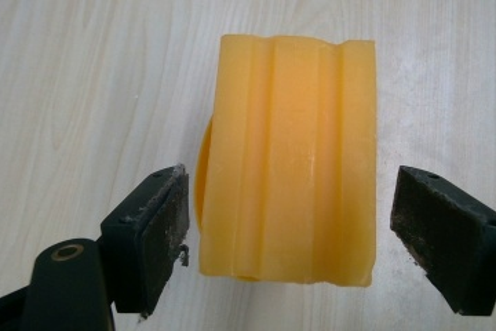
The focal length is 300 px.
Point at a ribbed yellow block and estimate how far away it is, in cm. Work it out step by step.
Pixel: (285, 181)
Edge pixels: (285, 37), (285, 280)
Apparent span = 280 − 37 = 243 px
Actual span ≈ 10.3 cm
Depth = focal length × actual span ÷ apparent span = 300 × 10.3 ÷ 243 = 12.7 cm
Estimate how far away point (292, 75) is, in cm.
13.0
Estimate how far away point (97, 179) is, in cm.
21.4
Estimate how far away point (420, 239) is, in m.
0.086
